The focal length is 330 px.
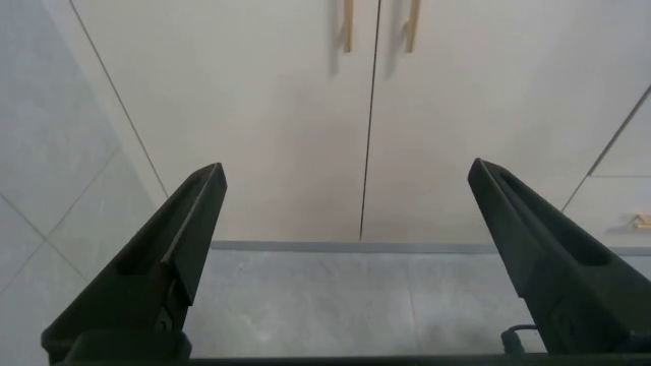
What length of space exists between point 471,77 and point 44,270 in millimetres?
602

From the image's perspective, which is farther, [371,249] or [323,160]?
[371,249]

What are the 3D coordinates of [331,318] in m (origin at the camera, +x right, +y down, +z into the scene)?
(0.013, 0.273, 0.677)

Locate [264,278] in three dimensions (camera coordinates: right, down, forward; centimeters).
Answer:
(-13.2, 20.5, 73.4)

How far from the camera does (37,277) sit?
1.333 feet

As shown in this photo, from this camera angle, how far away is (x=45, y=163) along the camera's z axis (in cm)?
41.0

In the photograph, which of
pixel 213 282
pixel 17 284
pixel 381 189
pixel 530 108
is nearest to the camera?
pixel 17 284

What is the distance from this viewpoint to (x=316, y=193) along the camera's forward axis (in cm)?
57.8

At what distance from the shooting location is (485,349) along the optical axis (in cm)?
63.7

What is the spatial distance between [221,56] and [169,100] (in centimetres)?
10.5

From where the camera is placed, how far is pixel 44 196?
41.1cm

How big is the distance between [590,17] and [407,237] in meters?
0.43

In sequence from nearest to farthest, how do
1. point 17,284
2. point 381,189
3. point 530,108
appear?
point 17,284 → point 530,108 → point 381,189

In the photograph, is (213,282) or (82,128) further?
(213,282)

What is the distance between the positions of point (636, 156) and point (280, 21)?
0.58 meters

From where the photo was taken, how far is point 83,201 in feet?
1.55

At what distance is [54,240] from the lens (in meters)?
0.43

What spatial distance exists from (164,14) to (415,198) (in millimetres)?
461

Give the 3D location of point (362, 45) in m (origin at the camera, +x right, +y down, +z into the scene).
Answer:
(0.046, -0.171, 0.404)

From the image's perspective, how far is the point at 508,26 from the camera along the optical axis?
38.8cm

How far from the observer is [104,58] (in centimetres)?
42.4

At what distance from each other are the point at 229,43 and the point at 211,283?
522 millimetres
